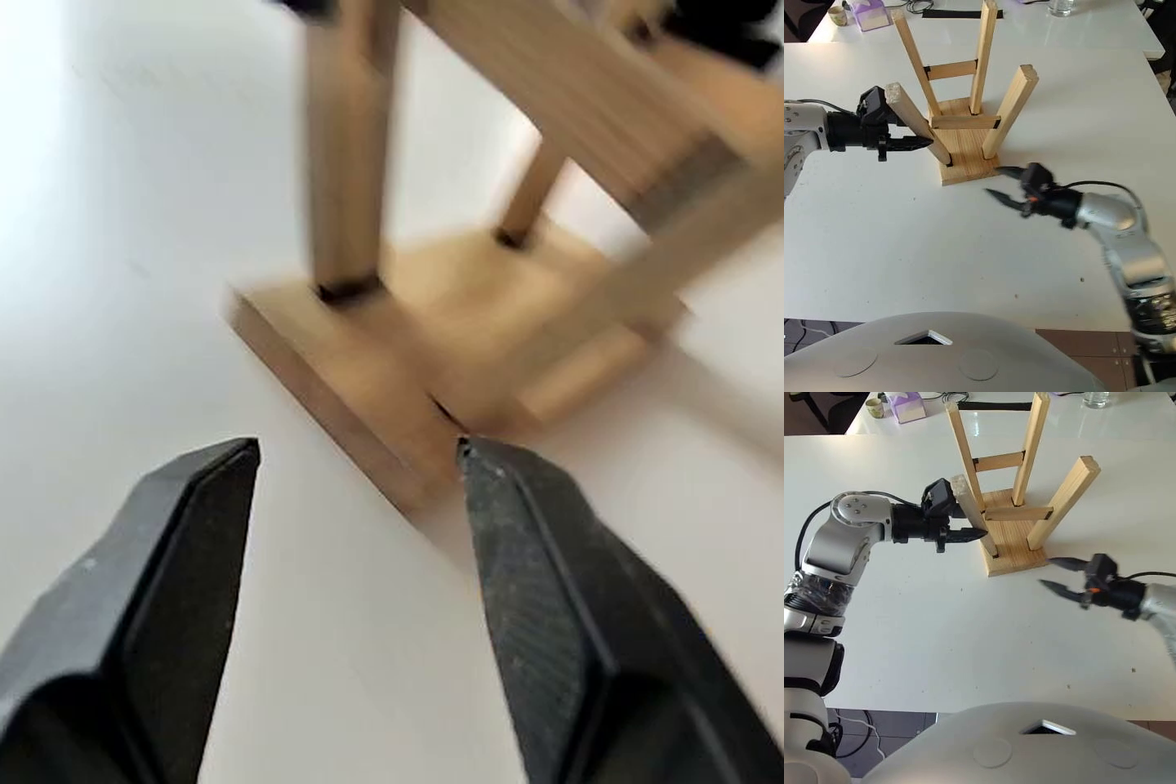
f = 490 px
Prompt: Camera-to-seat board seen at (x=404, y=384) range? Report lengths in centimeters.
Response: 19.6 centimeters

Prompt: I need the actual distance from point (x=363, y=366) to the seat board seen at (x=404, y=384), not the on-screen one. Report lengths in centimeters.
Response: 1.8 centimeters

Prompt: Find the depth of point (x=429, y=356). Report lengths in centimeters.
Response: 21.1 centimeters

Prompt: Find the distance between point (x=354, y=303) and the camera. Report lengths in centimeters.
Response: 22.7 centimeters

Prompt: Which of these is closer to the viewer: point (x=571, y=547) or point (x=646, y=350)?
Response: Point (x=571, y=547)

